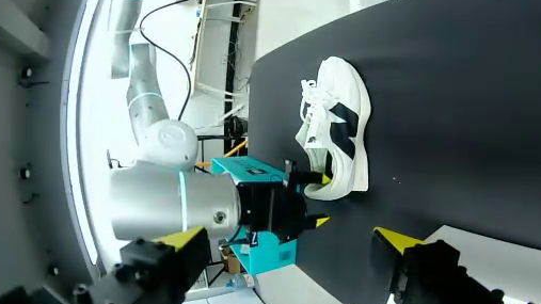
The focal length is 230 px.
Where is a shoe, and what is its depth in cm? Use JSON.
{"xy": [335, 112], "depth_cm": 40.5}
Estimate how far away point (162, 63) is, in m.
2.713
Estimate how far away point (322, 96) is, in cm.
41.0
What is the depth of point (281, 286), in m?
2.377
